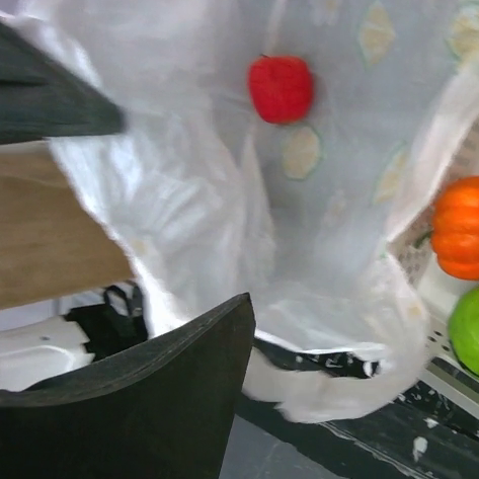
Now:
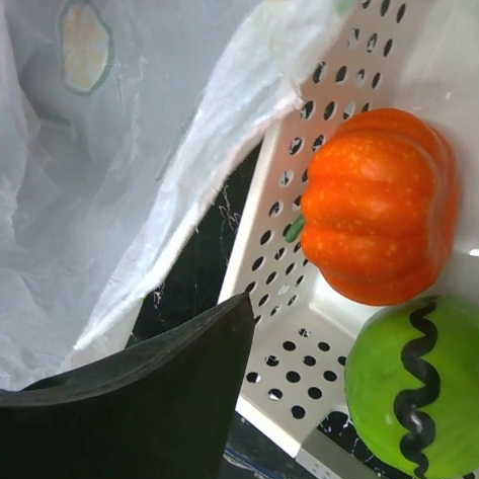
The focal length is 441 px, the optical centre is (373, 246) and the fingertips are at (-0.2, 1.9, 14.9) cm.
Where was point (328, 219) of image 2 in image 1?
[450, 226]
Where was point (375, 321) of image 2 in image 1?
[464, 295]
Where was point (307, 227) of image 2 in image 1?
[436, 233]
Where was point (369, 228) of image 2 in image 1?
[471, 230]
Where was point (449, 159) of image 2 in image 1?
out of view
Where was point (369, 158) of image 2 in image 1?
[471, 196]
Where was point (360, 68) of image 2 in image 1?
[462, 156]
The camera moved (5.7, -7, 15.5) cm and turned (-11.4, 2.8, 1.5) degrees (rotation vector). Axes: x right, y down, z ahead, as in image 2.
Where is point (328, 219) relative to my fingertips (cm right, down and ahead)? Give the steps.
Match in image 1: (450, 226)
Lens distortion: small
Without the rotation = (450, 226) rotated by (11.4, -2.8, -1.5) degrees = (428, 135)
Shift in x = 428 - 328 = 100 px
Pixels from centre = 428 - 373 = 55 px
Depth = (focal length * move right - pixels from centre * move ahead) / shift = (441 * 5.7 - 55 * 15.5) / 100 = (2513.7 - 852.5) / 100 = 1661.2 / 100 = 16.6 cm
Right of the camera = (x - centre x) * depth / focal length = (328 - 373) * 16.6 / 441 = -1.7 cm
Down from the camera = (y - centre y) * depth / focal length = (219 - 246) * 16.6 / 441 = -1.0 cm
Offset = (right, down, depth) - fingertips = (-1.7, -1.0, 16.6) - (-0.2, 1.9, 14.9) = (-1.5, -2.9, 1.7) cm
Between the fingers? no
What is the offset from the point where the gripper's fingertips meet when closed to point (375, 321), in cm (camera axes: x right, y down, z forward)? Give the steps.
Match in image 1: (464, 295)
Lens distortion: small
Without the rotation = (464, 295) rotated by (11.4, -2.8, -1.5) degrees = (442, 205)
Shift in y = 205 - 321 = -116 px
Pixels from centre = 205 - 246 = -41 px
Depth = (focal length * move down - pixels from centre * move ahead) / shift = (441 * (-7) - (-41) * 15.5) / (-116) = (-3087 - (-635.5)) / (-116) = -2451.5 / (-116) = 21.1 cm
Right of the camera = (x - centre x) * depth / focal length = (375 - 373) * 21.1 / 441 = 0.1 cm
Down from the camera = (y - centre y) * depth / focal length = (321 - 246) * 21.1 / 441 = 3.6 cm
Offset = (right, down, depth) - fingertips = (0.1, 3.6, 21.1) - (-0.2, 1.9, 14.9) = (0.3, 1.7, 6.2) cm
Between the fingers? no
